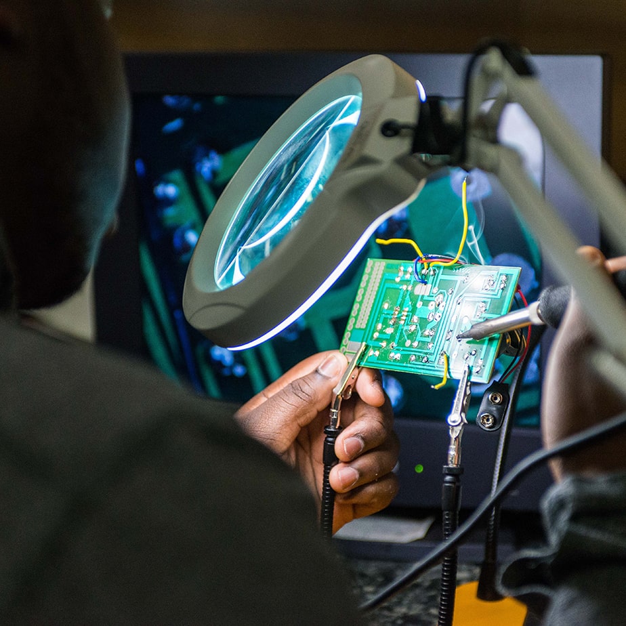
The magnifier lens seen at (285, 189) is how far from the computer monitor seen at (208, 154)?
The computer monitor seen at (208, 154) and the magnifier lens seen at (285, 189) are 36.7 cm apart.
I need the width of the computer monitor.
The true width of the computer monitor is 35.6 cm.
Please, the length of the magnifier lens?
In real life, the magnifier lens is about 12.5 cm long.
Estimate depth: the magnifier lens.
The camera sees the magnifier lens at a depth of 56.9 cm.
